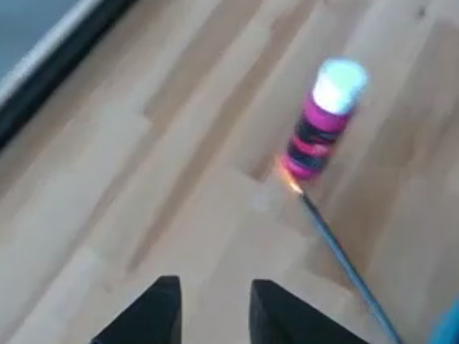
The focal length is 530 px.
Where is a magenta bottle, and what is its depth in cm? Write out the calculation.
Position in the image: (331, 103)
Opposite edges: (304, 110), (345, 129)
Apparent size = √((345 − 304)² + (129 − 110)²) = 45 px
Actual size ≈ 3.0 cm
Distance = focal length × actual size ÷ apparent size = 530 × 3.0 ÷ 45 = 35.3 cm
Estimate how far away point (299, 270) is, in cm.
36.8
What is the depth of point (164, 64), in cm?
44.6
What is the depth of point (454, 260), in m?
0.37
